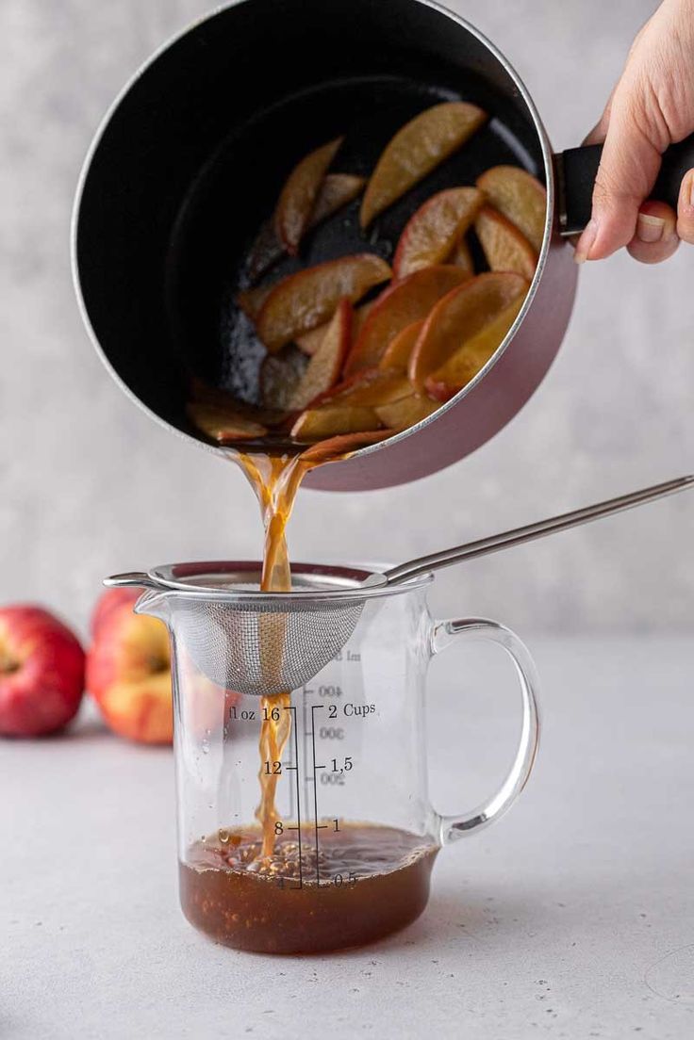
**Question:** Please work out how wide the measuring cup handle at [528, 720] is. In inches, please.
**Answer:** Looks like 1.6 in.

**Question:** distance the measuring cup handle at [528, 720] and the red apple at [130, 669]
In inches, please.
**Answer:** About 11.3 in, straight-line.

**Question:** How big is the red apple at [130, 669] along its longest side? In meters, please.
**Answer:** I'd put the red apple at [130, 669] at 0.070 m.

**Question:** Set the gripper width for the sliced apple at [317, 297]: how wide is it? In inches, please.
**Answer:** It measures about 0.8 in.

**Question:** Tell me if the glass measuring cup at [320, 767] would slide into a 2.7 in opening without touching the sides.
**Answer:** no

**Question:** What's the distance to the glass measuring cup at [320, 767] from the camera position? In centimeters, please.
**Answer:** I'd say 61.6 cm.

